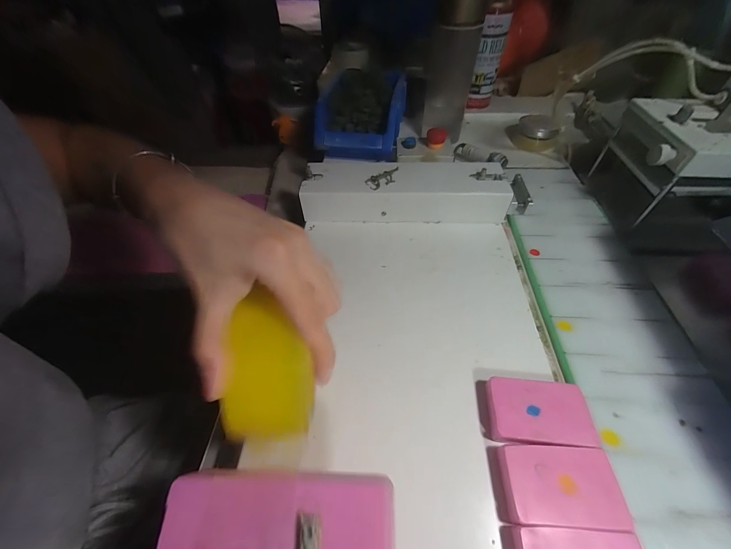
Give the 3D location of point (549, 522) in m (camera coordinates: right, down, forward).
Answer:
(0.114, 0.154, 0.192)

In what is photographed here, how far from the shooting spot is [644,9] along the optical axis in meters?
0.619

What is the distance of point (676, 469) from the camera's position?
21.6cm

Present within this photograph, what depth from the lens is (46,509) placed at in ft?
0.557

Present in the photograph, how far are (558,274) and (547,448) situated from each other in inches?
7.15

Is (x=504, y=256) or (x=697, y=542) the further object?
(x=504, y=256)

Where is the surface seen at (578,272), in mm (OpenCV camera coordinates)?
(226, -2, 328)

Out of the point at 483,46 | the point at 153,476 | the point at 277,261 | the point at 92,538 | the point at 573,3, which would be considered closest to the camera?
the point at 277,261

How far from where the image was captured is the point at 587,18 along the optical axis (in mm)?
621

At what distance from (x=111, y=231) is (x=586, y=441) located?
72.5 cm

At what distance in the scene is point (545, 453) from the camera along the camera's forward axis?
0.705ft

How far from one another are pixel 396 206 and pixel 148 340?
14.75 inches

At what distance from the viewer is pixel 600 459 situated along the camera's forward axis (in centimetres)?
21.1

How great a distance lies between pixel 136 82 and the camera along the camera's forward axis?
3.471 ft

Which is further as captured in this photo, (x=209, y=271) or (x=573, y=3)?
(x=573, y=3)

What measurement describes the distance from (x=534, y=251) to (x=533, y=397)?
6.92 inches

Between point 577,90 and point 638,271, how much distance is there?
47.6 cm

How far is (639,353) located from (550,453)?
0.440ft

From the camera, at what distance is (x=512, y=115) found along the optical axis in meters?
0.590

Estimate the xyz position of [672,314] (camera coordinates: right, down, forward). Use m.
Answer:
(0.295, 0.039, 0.297)

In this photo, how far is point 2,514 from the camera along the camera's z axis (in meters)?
0.146

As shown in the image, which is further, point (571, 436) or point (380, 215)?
point (380, 215)

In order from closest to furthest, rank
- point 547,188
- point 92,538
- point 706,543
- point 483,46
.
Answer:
point 706,543 → point 92,538 → point 547,188 → point 483,46
